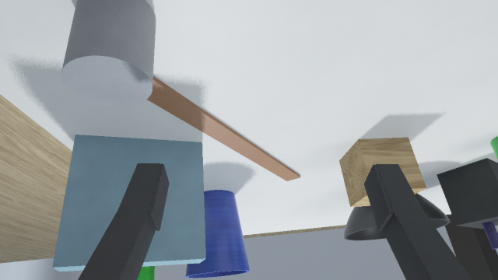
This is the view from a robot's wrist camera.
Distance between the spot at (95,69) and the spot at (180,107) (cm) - 8.9 cm
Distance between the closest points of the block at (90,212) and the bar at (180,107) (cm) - 1.4 cm
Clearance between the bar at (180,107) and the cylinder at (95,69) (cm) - 1.0 cm
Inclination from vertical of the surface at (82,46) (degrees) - 0°
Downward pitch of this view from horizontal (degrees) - 27°
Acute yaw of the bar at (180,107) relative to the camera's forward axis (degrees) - 28°
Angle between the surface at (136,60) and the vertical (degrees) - 0°
